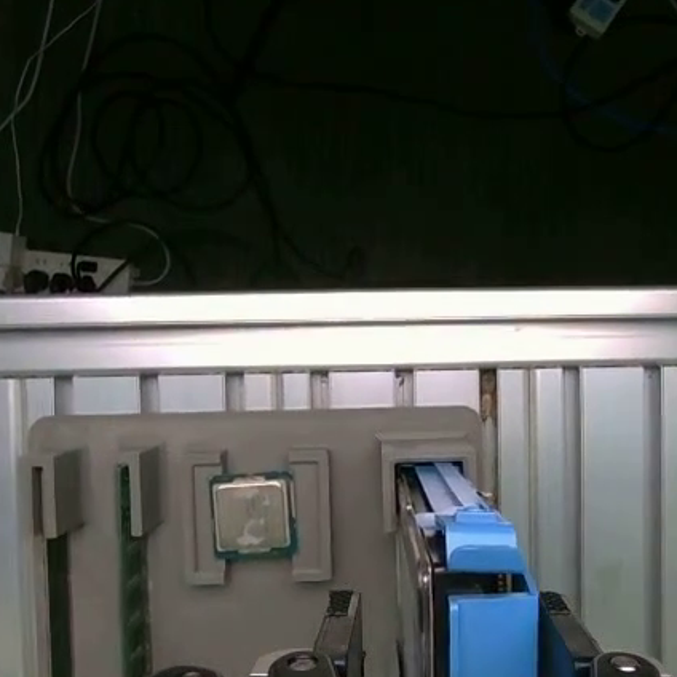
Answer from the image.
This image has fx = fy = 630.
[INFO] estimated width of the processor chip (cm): 3
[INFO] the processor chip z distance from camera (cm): 28
